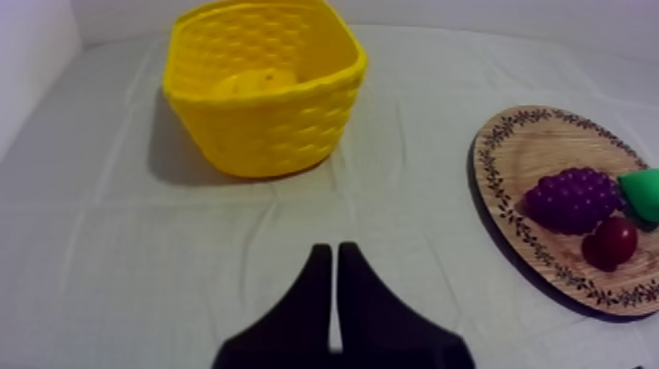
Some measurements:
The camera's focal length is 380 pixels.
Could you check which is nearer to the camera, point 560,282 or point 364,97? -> point 560,282
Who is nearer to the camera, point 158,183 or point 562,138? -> point 158,183
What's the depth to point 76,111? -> 47.3 centimetres
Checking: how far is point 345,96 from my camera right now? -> 33.7 centimetres
